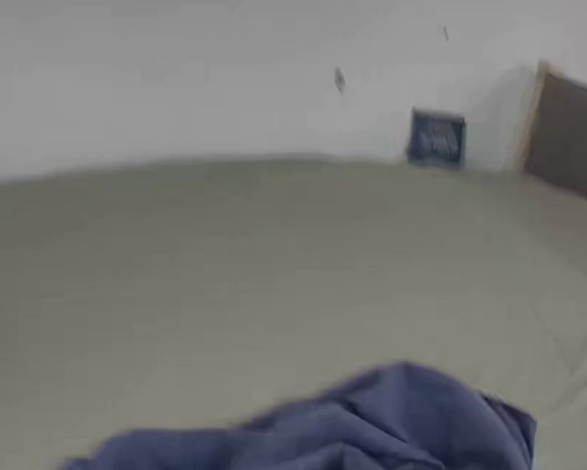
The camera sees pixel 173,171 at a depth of 839 millimetres.
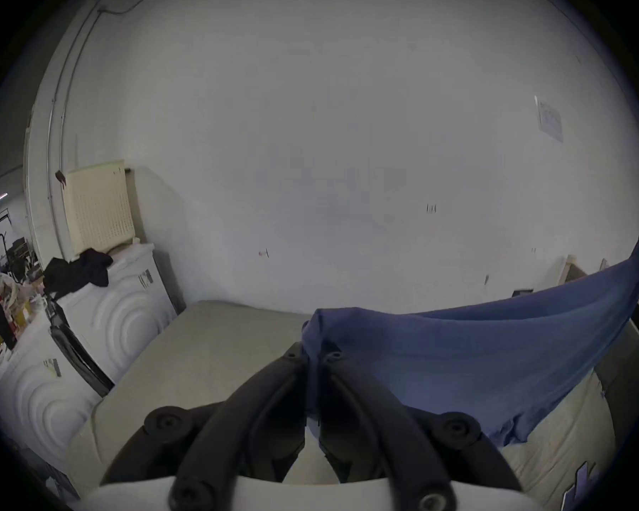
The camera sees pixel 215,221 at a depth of 785 millimetres.
